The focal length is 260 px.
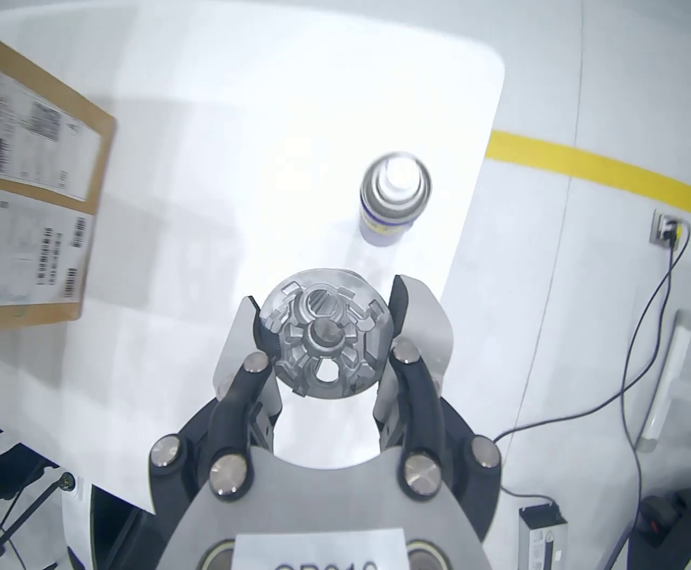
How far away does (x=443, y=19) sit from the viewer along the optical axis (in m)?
0.79

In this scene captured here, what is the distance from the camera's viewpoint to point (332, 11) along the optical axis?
0.25m

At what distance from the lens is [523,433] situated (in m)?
0.74

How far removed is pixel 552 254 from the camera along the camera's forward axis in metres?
0.74

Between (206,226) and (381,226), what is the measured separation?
7.52 inches

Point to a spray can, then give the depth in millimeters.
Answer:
[395,200], 151 millimeters

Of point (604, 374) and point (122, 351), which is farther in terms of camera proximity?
point (604, 374)

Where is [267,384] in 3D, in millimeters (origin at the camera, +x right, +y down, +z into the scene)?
(-23, 32, 84)

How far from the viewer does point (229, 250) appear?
0.27 m

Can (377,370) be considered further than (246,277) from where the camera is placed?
No

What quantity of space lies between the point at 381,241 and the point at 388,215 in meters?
0.09

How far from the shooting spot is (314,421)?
0.861 ft

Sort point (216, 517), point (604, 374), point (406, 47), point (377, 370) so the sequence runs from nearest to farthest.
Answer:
point (216, 517), point (377, 370), point (406, 47), point (604, 374)

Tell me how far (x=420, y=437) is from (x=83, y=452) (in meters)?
0.44

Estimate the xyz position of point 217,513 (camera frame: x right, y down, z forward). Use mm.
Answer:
(-26, 48, 53)

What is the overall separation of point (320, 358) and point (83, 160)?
0.33 metres

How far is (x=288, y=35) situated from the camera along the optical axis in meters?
0.25

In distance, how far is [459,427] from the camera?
0.242ft
